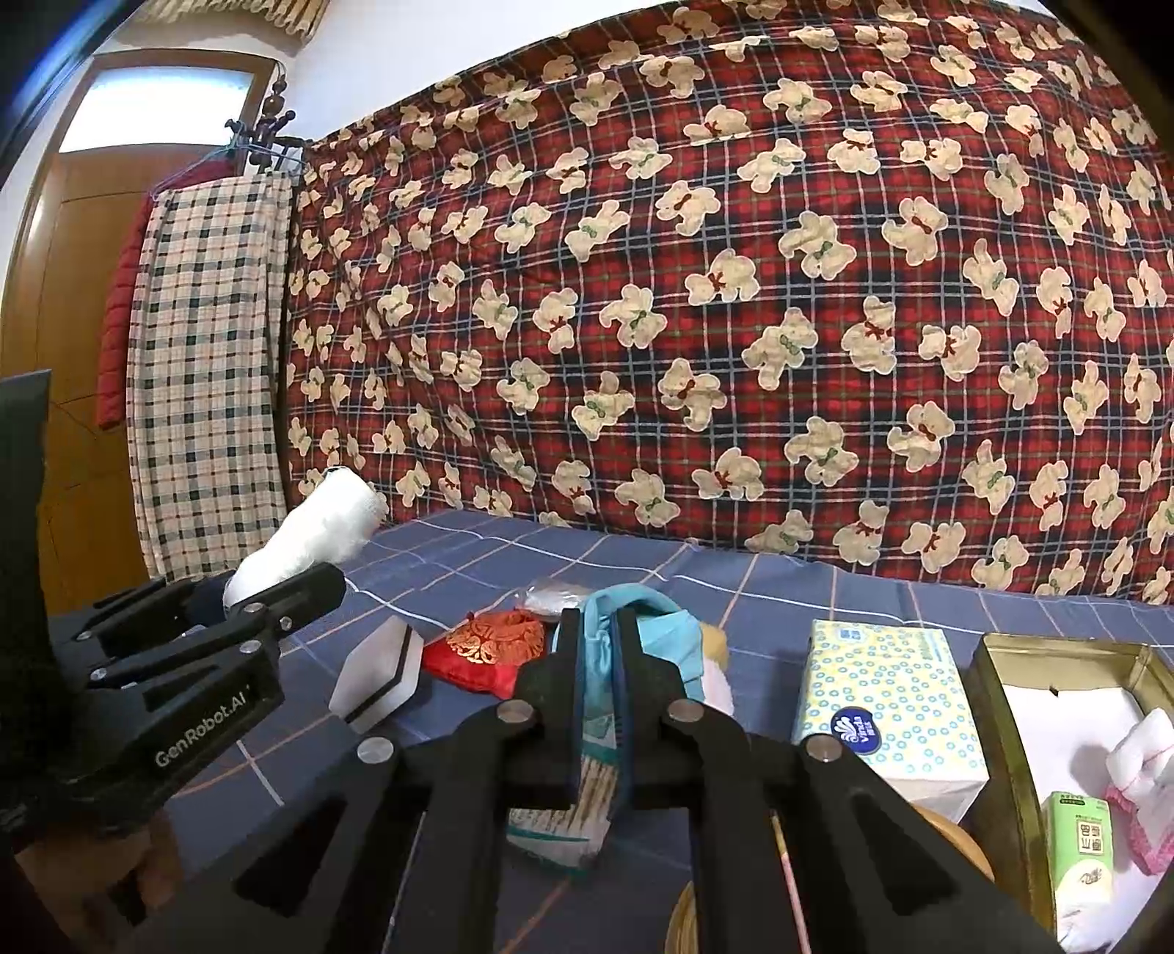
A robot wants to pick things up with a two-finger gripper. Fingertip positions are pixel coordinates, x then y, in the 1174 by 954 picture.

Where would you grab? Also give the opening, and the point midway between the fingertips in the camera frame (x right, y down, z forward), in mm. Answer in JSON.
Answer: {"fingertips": [[329, 692], [440, 688]], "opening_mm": 71, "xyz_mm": [-124, 110, 231]}

